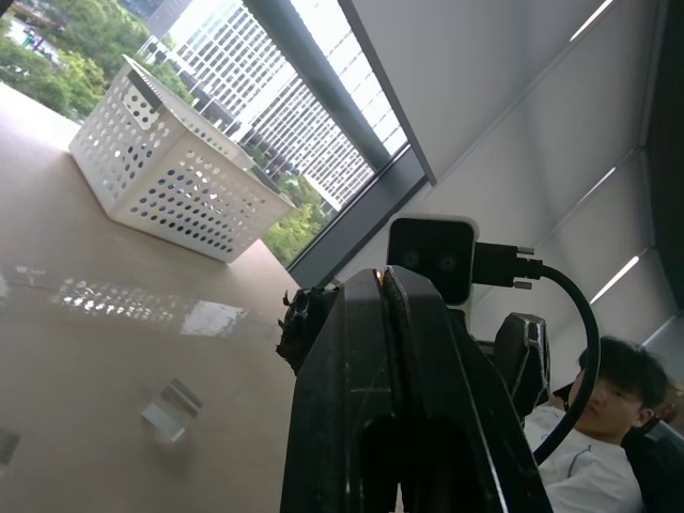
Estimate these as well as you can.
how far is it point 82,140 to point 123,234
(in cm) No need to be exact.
13

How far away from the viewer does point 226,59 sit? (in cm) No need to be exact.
123

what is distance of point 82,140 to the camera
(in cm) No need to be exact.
43

